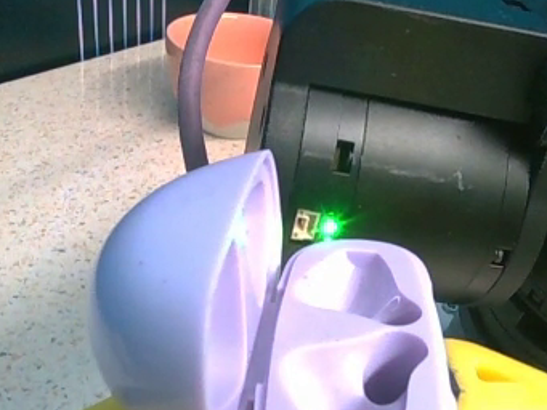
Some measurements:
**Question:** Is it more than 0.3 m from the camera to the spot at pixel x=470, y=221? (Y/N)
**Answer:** N.

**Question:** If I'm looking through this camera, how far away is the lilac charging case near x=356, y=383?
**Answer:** ~0.070 m.

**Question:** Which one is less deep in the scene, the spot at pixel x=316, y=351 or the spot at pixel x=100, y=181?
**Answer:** The spot at pixel x=316, y=351.

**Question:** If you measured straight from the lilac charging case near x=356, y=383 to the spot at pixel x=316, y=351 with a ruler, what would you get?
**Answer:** ~0.006 m.

